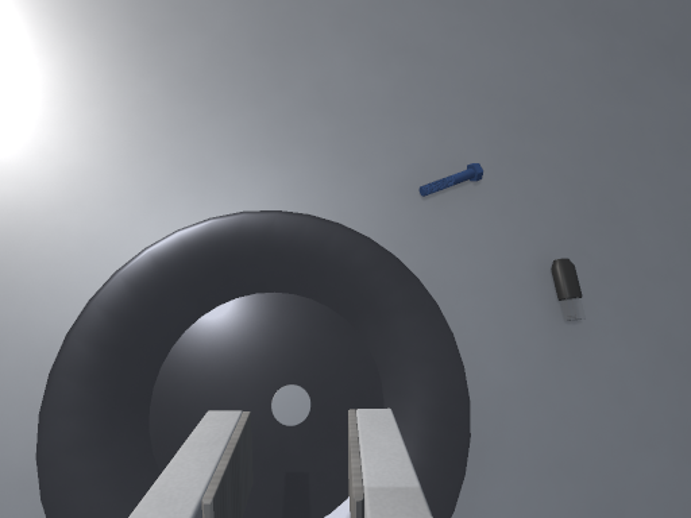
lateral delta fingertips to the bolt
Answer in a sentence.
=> The sideways correction needed to align the end effector with the bolt is 96 mm to the right.
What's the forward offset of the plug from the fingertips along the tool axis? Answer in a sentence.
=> The axial distance from the jaws to the plug is 191 mm.
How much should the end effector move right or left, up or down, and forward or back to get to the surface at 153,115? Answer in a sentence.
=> Seen from the gripper's frame, the fingertips reach the surface at 153,115 by moving 117 mm to the left, 128 mm up and 204 mm forward.
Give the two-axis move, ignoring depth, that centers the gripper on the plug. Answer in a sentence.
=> The sideways and vertical offset from the gripper's axis to the plug is 174 mm to the right and 7 mm up.
